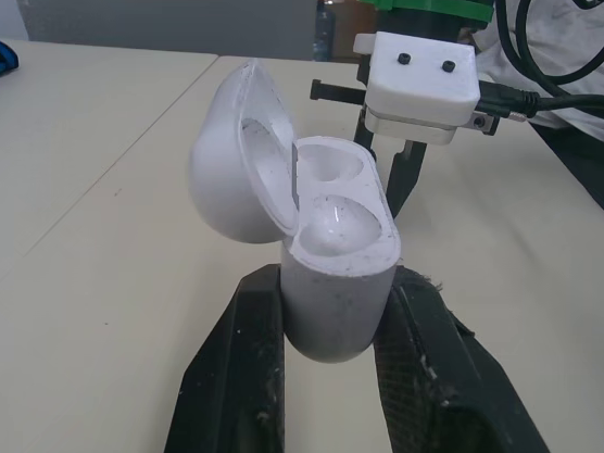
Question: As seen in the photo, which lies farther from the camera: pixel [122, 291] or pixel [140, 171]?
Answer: Pixel [140, 171] is farther.

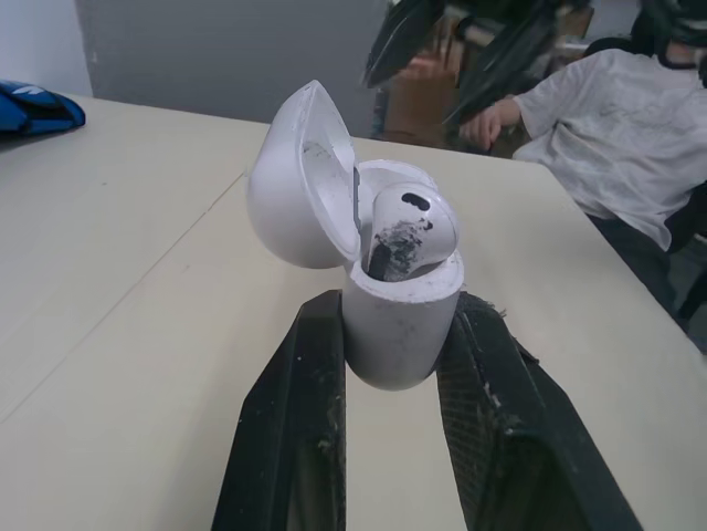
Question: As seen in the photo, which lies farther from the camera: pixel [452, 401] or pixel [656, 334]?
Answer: Pixel [656, 334] is farther.

